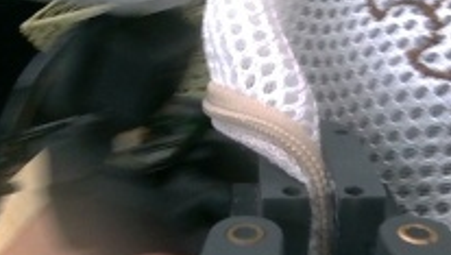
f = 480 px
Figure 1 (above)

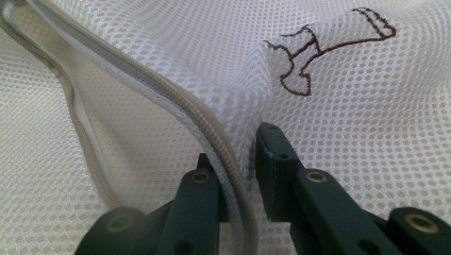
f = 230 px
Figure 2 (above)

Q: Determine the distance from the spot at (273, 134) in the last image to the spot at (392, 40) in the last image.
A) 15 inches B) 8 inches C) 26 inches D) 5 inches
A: D) 5 inches
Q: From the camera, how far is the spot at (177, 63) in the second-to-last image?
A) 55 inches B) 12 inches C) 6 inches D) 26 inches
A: C) 6 inches
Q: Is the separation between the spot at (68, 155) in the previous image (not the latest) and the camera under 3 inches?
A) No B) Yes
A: A) No
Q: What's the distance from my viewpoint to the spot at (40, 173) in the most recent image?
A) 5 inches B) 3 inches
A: A) 5 inches
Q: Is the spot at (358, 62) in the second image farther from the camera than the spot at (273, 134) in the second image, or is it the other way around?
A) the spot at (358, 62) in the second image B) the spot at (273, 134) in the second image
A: A) the spot at (358, 62) in the second image
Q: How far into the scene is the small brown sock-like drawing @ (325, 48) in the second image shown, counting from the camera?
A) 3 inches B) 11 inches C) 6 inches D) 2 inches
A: C) 6 inches
